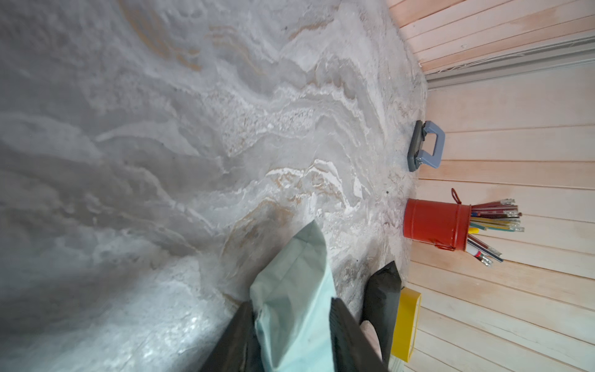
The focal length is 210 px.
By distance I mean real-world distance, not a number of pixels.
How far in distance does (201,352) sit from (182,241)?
0.210 ft

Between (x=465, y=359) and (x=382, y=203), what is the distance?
0.65 metres

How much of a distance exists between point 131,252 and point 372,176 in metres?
0.28

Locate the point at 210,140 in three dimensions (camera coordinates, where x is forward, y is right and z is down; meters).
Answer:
(0.109, -0.043, -0.024)

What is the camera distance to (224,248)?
0.12 meters

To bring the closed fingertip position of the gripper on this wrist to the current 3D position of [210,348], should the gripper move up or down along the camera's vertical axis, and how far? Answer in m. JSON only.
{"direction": "down", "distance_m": 0.036}

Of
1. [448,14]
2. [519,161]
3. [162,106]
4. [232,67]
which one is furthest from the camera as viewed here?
[519,161]

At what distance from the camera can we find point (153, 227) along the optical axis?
3.66 inches

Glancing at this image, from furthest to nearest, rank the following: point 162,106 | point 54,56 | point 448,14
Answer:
point 448,14
point 162,106
point 54,56

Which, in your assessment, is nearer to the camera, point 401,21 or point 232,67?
point 232,67

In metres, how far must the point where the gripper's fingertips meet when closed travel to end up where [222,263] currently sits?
0.05

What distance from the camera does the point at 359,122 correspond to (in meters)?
0.24

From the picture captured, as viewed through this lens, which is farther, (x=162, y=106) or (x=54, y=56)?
(x=162, y=106)

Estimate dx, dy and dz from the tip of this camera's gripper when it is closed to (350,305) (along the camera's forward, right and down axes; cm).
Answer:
(18.8, 8.0, 9.6)

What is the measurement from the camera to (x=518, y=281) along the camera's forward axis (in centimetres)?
54.0

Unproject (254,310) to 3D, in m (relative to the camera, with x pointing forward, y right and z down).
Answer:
(0.107, -0.019, 0.057)

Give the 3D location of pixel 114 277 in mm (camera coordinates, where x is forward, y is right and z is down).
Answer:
(84, -72, 33)

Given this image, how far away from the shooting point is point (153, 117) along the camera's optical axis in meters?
0.09

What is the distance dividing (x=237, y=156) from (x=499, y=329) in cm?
84.1

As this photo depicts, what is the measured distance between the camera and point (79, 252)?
76mm

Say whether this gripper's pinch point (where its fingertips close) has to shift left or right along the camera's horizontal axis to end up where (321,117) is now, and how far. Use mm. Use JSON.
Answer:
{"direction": "right", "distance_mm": 26}

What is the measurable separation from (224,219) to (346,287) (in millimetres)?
207

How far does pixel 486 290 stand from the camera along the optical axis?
0.58m

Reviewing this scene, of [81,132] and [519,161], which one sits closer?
[81,132]

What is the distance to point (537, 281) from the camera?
51.8 cm

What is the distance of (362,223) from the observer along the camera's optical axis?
0.29 meters

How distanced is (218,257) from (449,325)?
2.696 ft
